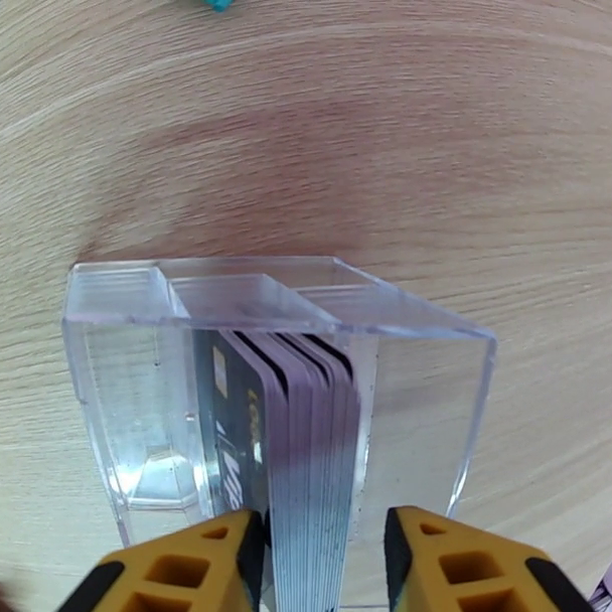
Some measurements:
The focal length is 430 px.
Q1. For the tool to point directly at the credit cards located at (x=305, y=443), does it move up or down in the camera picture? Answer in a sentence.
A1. Move up in the image.

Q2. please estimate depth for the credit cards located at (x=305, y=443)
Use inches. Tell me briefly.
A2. Somewhere near 3.0 inches.

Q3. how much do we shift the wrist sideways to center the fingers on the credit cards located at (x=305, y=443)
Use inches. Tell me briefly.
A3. About 0.2 inches left.

